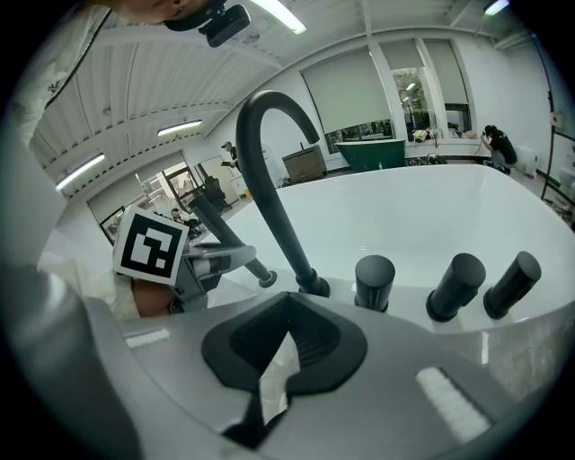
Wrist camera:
Operator: What's the length of the vector from point x=171, y=253 to point x=169, y=164 (cm)? Spell it out.
Robot: five hundred forty centimetres
Operator: Camera distance of point x=189, y=125 (cm)? Spell it out.
Robot: two hundred twenty-seven centimetres
Operator: How much farther from the viewer is point x=354, y=126 than point x=171, y=253 (cm)? Spell it out.
Robot: two hundred twenty-two centimetres
Operator: Please report the distance between the lens and point x=249, y=201. Use cm. Spell it out.
Robot: three hundred sixty centimetres
Operator: Point x=354, y=126 and point x=322, y=170: distance (cm)? Spell it out.
Robot: one hundred twenty centimetres
Operator: distance camera point x=169, y=164
Use cm. Spell it out.
Robot: three hundred thirty-one centimetres
